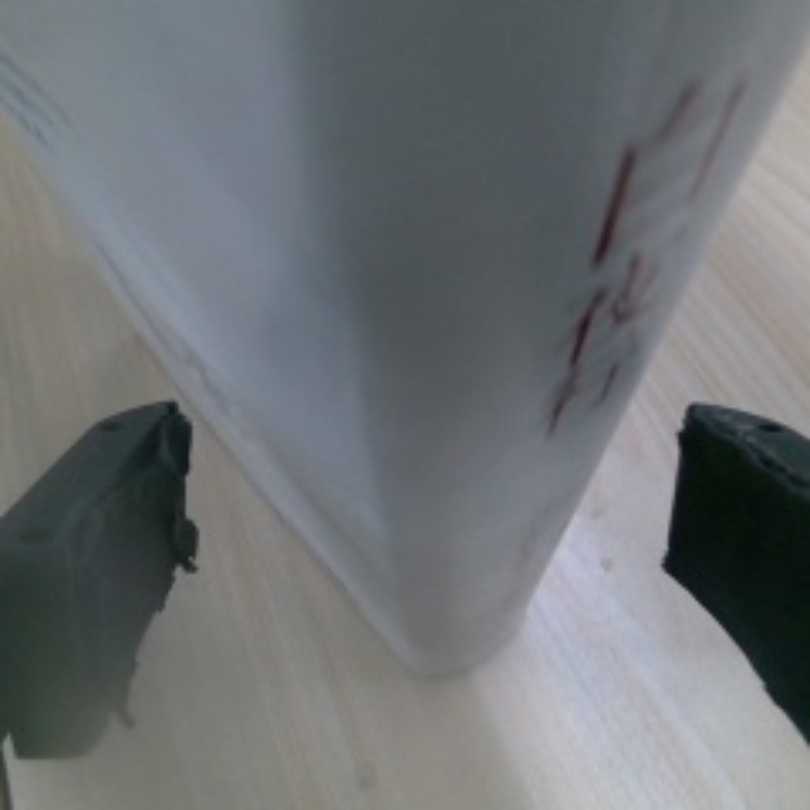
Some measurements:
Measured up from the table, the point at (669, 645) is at 0.0 cm.
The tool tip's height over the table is 10.3 cm.
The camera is 20.5 cm above the table.
